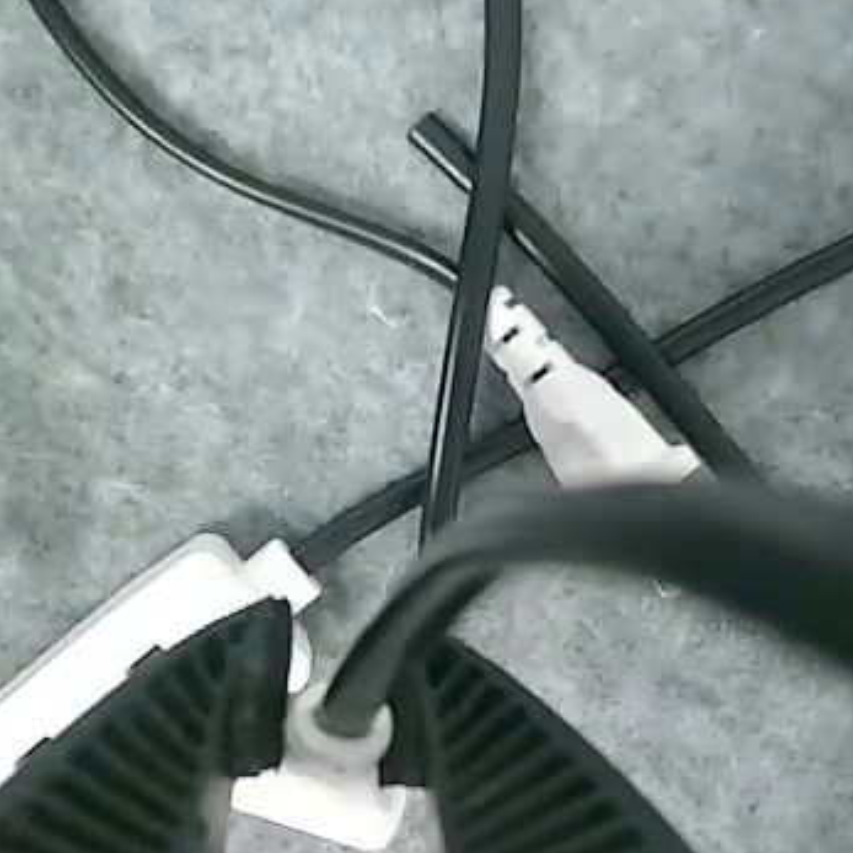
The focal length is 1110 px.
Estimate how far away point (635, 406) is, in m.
0.18
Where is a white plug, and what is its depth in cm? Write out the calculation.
Position in the image: (591, 431)
Endpoints: (539, 444), (599, 375)
Size in the image = √((599 − 539)² + (444 − 375)²) = 91 px
Actual size ≈ 1.4 cm
Depth = focal length × actual size ÷ size in the image = 1110 × 1.4 ÷ 91 = 17.1 cm
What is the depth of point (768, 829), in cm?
19.5
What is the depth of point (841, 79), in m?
0.17
